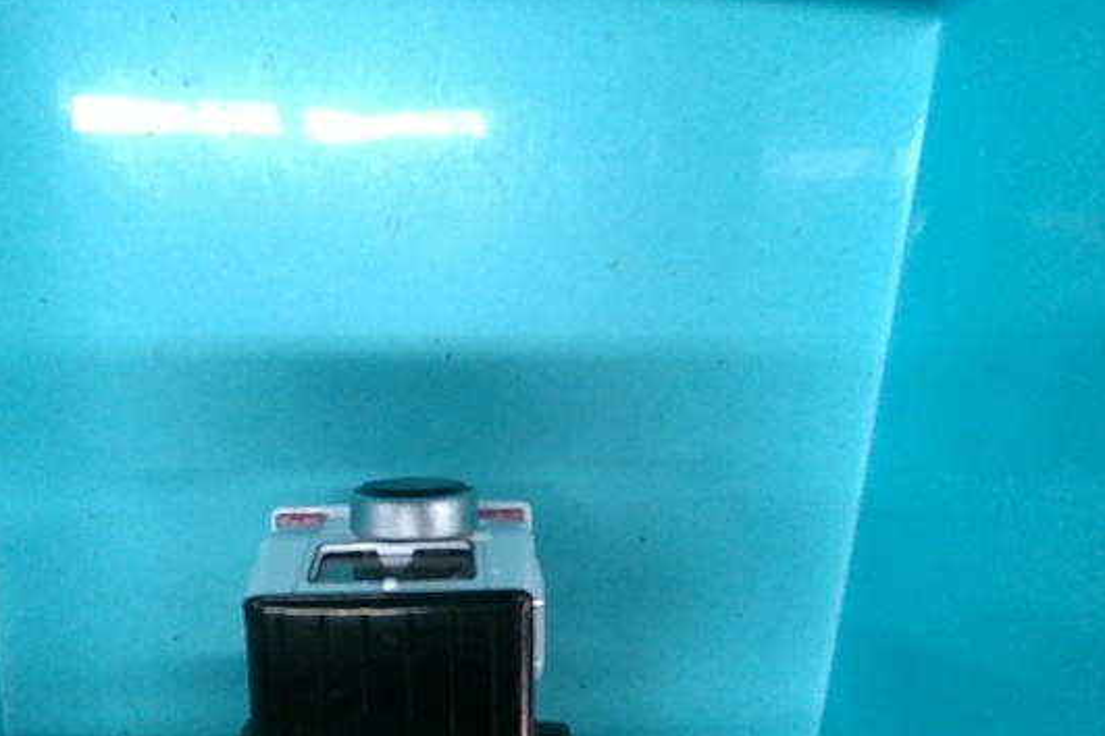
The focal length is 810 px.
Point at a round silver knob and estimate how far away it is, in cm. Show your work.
Pixel: (388, 508)
Opposite edges: (350, 509), (475, 509)
Apparent span = 475 − 350 = 125 px
True span ≈ 2.1 cm
Distance from the camera = focal length × true span ÷ apparent span = 810 × 2.1 ÷ 125 = 13.6 cm
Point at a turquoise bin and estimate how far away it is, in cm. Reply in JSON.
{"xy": [731, 269], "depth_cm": 18.8}
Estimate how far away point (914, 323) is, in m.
0.189
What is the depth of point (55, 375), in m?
0.177
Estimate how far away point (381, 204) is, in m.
0.175
